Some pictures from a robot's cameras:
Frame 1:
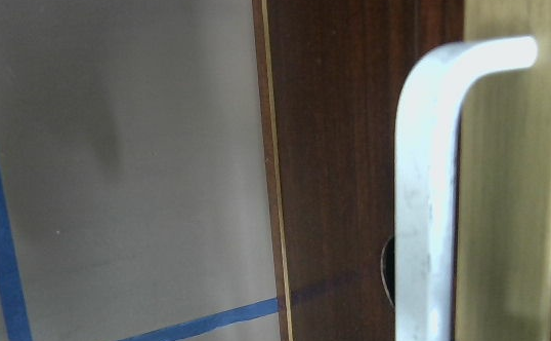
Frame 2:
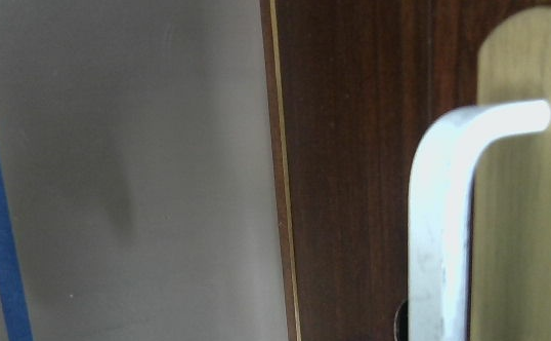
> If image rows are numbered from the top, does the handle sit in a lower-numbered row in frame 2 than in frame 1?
no
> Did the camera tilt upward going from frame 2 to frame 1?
no
